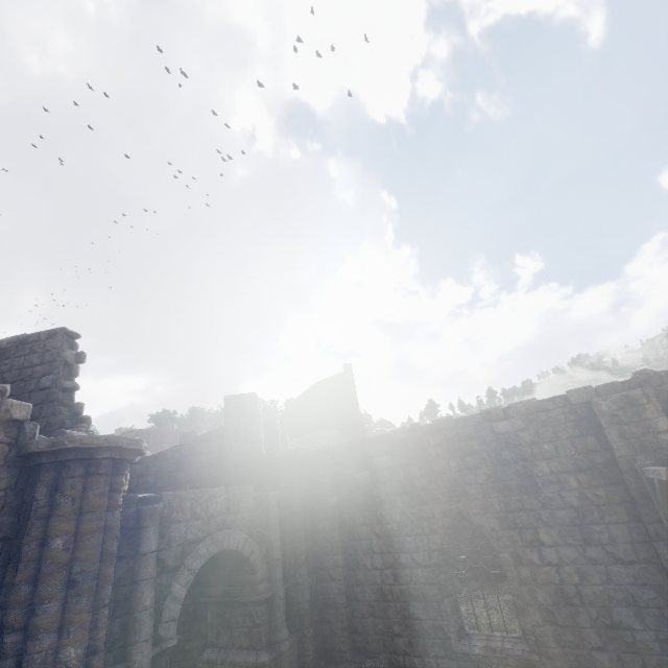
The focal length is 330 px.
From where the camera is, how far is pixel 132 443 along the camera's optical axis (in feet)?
24.2

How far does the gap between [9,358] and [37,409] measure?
2294mm

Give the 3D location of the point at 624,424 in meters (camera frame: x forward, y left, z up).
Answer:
(8.43, -7.34, -2.28)

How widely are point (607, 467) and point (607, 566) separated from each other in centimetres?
229

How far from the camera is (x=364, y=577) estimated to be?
1086 centimetres

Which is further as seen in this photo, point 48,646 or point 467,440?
point 467,440

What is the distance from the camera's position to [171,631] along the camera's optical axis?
7.35 meters

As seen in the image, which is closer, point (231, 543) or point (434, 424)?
point (231, 543)

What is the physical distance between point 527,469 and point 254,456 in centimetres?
919

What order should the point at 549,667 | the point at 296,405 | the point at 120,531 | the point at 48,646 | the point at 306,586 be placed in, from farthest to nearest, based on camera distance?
the point at 296,405 → the point at 306,586 → the point at 549,667 → the point at 120,531 → the point at 48,646

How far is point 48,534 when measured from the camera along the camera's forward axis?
6.07 metres

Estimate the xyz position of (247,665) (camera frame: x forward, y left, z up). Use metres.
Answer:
(9.11, 2.35, -9.04)

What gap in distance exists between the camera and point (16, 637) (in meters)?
5.45

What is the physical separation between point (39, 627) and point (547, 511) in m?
11.1

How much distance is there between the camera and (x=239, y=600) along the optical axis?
9.88m

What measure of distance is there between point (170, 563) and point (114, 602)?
1317 mm

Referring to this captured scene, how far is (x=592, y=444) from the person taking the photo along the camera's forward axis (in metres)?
8.91

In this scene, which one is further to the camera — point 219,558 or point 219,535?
point 219,558

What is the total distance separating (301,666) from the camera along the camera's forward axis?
9.95 m

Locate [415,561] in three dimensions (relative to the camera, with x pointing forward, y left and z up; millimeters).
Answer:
(10195, -2501, -6930)

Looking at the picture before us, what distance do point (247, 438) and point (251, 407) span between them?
124 cm

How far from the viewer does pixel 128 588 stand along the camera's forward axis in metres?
6.99

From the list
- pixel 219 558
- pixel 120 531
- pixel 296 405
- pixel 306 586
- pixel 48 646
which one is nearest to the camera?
pixel 48 646
